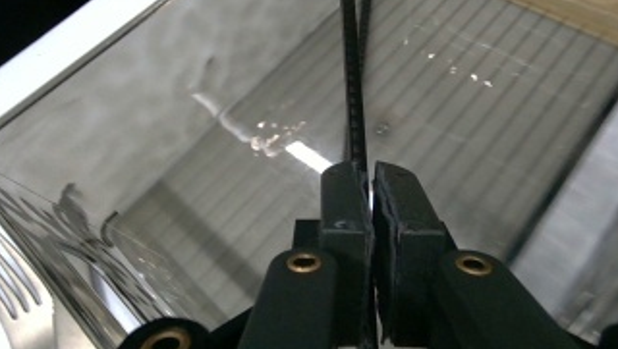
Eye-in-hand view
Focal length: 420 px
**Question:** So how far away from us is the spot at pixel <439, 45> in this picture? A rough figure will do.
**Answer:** 23 centimeters

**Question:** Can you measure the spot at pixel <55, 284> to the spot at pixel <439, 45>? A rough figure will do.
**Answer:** 20 centimeters

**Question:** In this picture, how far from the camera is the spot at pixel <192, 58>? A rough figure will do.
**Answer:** 19 centimeters

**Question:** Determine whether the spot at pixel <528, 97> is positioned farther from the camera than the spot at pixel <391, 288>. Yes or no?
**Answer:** Yes

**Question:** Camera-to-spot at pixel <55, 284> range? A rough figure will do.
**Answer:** 12 centimeters

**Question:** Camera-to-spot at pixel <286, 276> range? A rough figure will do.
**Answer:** 7 centimeters

